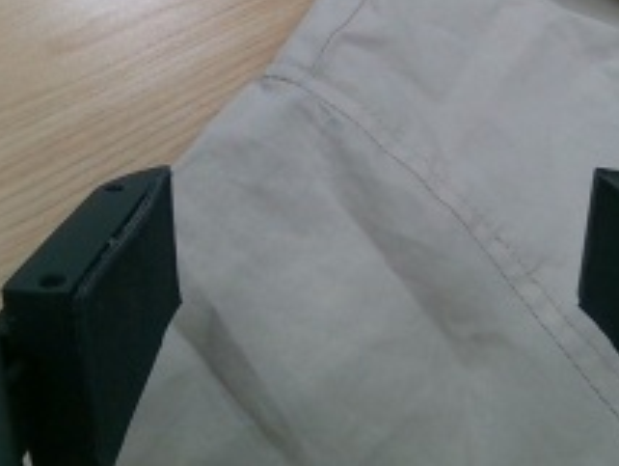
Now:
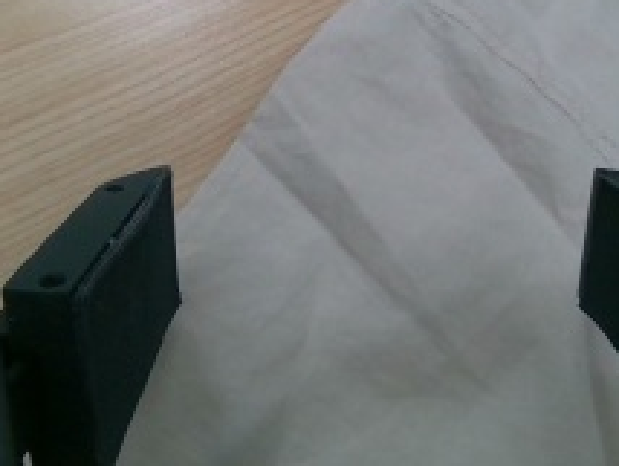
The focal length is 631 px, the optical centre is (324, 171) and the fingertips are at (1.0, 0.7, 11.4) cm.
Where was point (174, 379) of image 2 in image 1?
out of view
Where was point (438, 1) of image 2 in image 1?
[329, 95]
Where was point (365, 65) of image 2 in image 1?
[248, 170]
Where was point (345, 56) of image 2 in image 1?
[227, 161]
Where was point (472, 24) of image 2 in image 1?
[363, 120]
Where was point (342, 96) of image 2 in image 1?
[222, 207]
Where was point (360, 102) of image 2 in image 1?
[240, 213]
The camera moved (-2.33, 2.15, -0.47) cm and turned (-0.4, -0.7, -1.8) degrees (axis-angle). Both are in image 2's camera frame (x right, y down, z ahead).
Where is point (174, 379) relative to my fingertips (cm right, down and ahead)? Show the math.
Same point in image 1: out of view, so can't triangulate
Estimated depth ~ 11.1 cm
Right of the camera = (x - centre x) * depth / focal length = (174 - 324) * 11.1 / 631 = -2.6 cm
Down from the camera = (y - centre y) * depth / focal length = (379 - 171) * 11.1 / 631 = 3.7 cm
From the fingertips = (right, down, depth) - fingertips = (-2.6, 3.7, 11.1) - (1.0, 0.7, 11.4) = (-3.6, 3.0, -0.3) cm
Would closing now pinch that exact spot? no
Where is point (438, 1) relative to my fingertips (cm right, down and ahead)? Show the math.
Same point in image 1: (329, 95)
Lens distortion: small
Without the rotation = (329, 95) rotated by (0.4, 0.7, 1.8) degrees = (339, 91)
Parallax in x = 339 - 438 = -99 px
Pixels from centre = 339 - 324 = 15 px
Depth = (focal length * move right - pixels from centre * move ahead) / parallax = (631 * (-2.33) - 15 * (-0.47)) / (-99) = (-1470.23 - (-7.05)) / (-99) = -1463.18 / (-99) = 14.8 cm
Right of the camera = (x - centre x) * depth / focal length = (438 - 324) * 14.8 / 631 = 2.7 cm
Down from the camera = (y - centre y) * depth / focal length = (1 - 171) * 14.8 / 631 = -4.0 cm
From the fingertips = (right, down, depth) - fingertips = (2.7, -4.0, 14.8) - (1.0, 0.7, 11.4) = (1.7, -4.7, 3.4) cm
Would closing now pinch that exact spot? no
